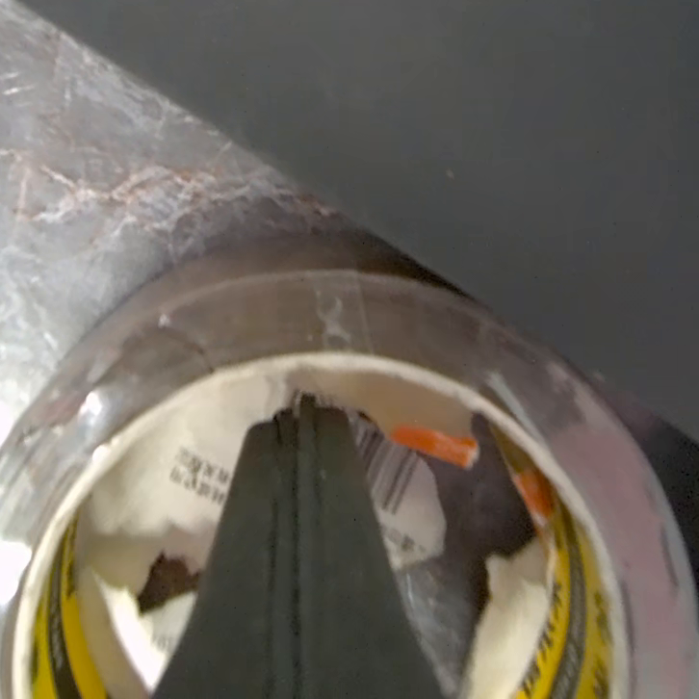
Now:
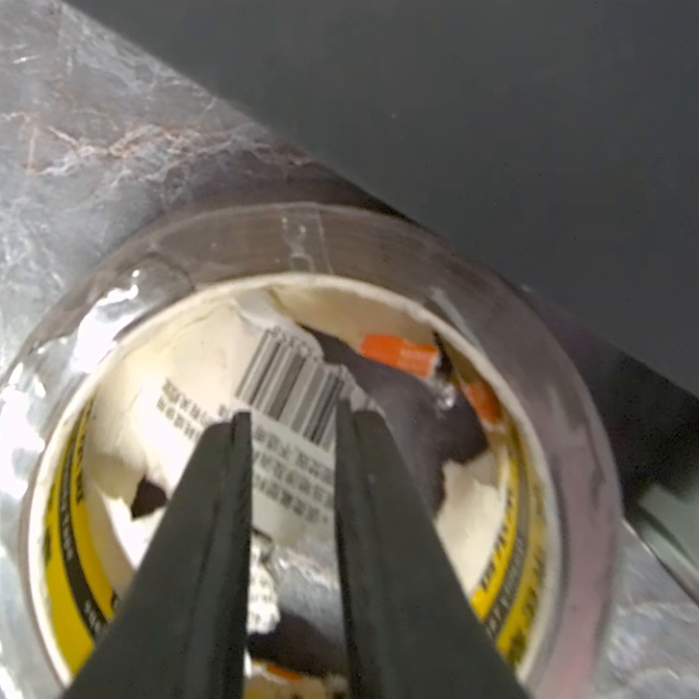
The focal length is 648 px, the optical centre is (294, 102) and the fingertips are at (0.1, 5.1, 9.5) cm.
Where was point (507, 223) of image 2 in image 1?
[577, 300]
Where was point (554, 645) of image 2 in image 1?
out of view
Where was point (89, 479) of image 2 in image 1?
[83, 568]
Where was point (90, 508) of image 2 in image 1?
[84, 603]
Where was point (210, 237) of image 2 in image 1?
[231, 310]
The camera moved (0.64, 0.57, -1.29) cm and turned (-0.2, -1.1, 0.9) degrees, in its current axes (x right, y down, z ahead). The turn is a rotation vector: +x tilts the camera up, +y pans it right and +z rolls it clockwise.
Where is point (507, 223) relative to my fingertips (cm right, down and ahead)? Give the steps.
In image 1: (577, 300)
Lens distortion: small
Without the rotation = (577, 300) rotated by (0.2, 1.1, -0.9) degrees = (595, 295)
Parallax in x = 595 − 507 = 88 px
Pixels from centre = 595 − 294 = 301 px
Depth = (focal length × move right − pixels from centre × move ahead) ÷ parallax = (648 × 0.64 − 301 × (-1.29)) ÷ 88 = (414.72 − (-388.29)) ÷ 88 = 803.01 ÷ 88 = 9.1 cm
Right of the camera = (x − centre x) × depth ÷ focal length = (507 − 294) × 9.1 ÷ 648 = 3.0 cm
Down from the camera = (y − centre y) × depth ÷ focal length = (223 − 102) × 9.1 ÷ 648 = 1.7 cm
Offset = (right, down, depth) − fingertips = (3.0, 1.7, 9.1) − (0.1, 5.1, 9.5) = (2.9, -3.4, -0.4) cm
If I closed now, would that point be between the fingertips? no
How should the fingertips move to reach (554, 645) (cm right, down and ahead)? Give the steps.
In image 1: out of view, so can't triangulate
Depth ≈ 9.9 cm
Right of the camera ≈ 4.0 cm
Down from the camera ≈ 7.8 cm
Offset = (right, down, depth) − fingertips = (4.0, 7.8, 9.9) − (0.1, 5.1, 9.5) = (3.9, 2.7, 0.4) cm
If I closed now, would that point be between the fingertips? no
